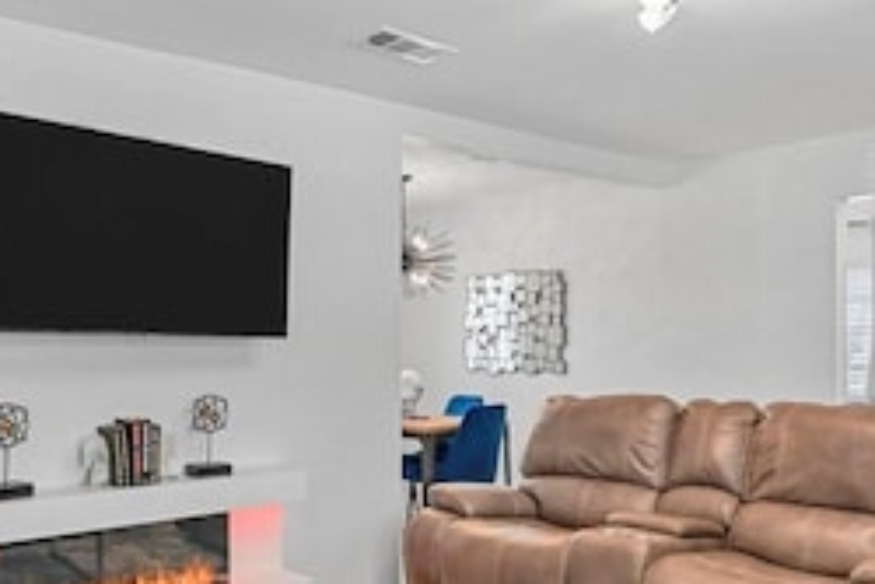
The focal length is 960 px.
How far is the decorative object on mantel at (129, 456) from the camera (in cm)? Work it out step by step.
Edge pixels: (129, 416), (129, 486)
Actual span ≈ 25.5 cm
Span in the image = 486 - 416 = 70 px
Distance = focal length * actual span / span in the image = 960 * 25.5 / 70 = 349.7 cm
